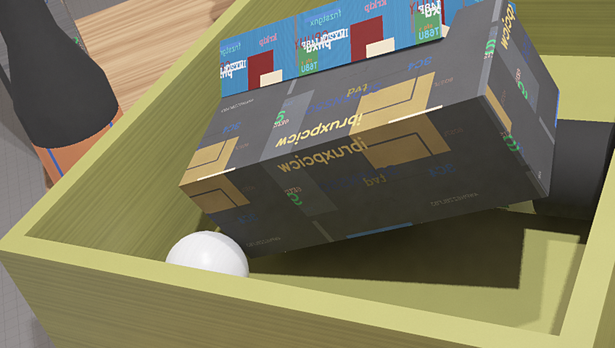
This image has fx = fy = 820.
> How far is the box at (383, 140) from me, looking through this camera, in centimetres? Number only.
41.4
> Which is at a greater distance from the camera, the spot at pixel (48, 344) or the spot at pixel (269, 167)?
spot at pixel (48, 344)
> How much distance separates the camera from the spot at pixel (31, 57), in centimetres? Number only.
47.9
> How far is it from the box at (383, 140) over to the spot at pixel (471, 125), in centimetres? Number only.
4.7
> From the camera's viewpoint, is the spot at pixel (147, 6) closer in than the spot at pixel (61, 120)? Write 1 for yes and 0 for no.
0
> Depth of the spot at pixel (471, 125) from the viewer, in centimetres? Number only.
39.0
